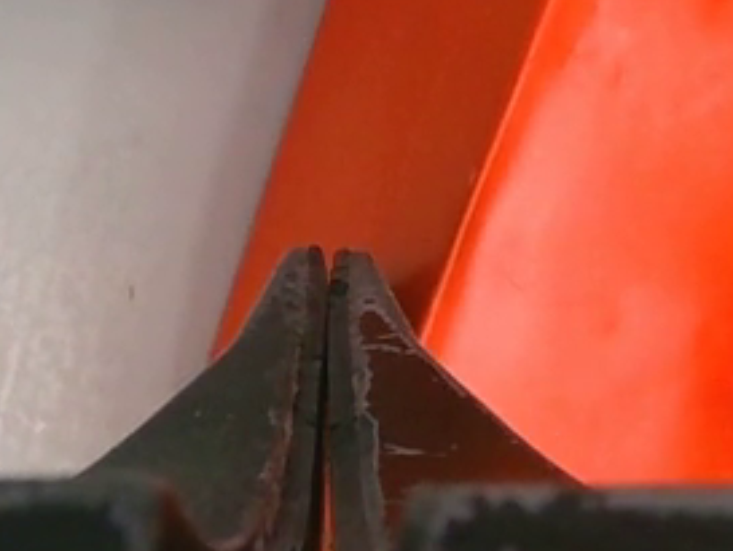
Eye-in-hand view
Which is nearer to the camera, would you say: the surface at (71, 52) or the surface at (471, 243)? Reply in plain English.
It's the surface at (471, 243).
Which is nearer to the camera, would you say: the surface at (495, 25) or the surface at (277, 210)? Reply in plain English.
It's the surface at (495, 25).
Which is nearer to the camera, would you say: the surface at (406, 205) or the surface at (127, 237)? Reply in plain English.
It's the surface at (406, 205).
What distance is the surface at (336, 68) from the camera at? Reply in plain English.
The surface at (336, 68) sits about 18.4 centimeters away.
Find the distance between the surface at (406, 205) and the surface at (471, 243). Reply in plain English.
~1.5 centimeters
